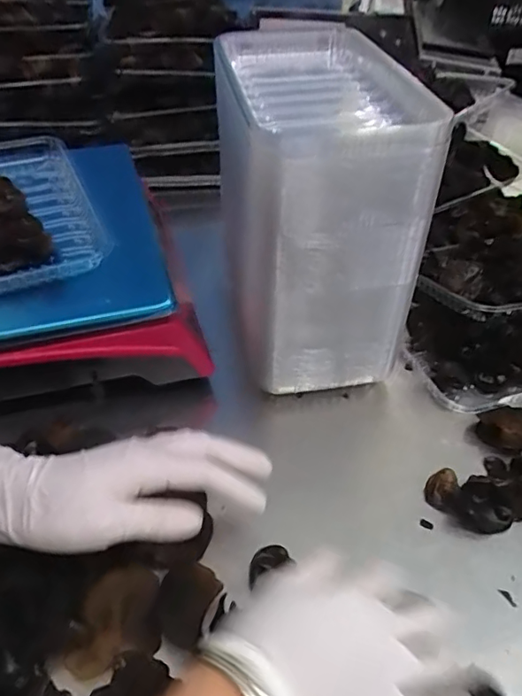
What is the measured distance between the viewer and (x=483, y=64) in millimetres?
927

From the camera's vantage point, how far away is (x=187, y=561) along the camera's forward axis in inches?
13.76

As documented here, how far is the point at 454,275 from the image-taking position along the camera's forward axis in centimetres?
49.1

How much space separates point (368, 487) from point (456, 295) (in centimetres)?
18.5

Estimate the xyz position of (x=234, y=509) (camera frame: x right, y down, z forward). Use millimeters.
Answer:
(-20, 121, 397)

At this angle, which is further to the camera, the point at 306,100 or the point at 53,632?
the point at 306,100

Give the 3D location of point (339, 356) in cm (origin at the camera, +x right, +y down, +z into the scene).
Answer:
(6.5, 0.7, 43.8)

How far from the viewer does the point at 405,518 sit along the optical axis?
0.397 metres

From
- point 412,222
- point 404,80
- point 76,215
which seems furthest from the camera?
point 76,215

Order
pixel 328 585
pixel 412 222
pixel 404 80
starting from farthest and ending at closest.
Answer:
pixel 404 80 → pixel 412 222 → pixel 328 585

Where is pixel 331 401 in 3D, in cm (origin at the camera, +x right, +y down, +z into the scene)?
(6.4, 4.9, 48.6)

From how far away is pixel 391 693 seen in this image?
0.871ft

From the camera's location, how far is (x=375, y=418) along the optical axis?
47.5 centimetres

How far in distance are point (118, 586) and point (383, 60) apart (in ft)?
1.471

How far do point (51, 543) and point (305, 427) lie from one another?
239mm

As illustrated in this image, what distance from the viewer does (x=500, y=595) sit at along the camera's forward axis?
35.4cm

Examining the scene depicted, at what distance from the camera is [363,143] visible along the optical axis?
0.327 m

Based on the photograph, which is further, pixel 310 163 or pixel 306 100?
pixel 306 100

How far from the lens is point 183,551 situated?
351 mm

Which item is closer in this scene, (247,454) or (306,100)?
(247,454)

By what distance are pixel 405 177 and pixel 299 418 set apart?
227 millimetres

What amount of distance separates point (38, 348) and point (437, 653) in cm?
32.9

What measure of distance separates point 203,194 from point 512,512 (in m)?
0.564
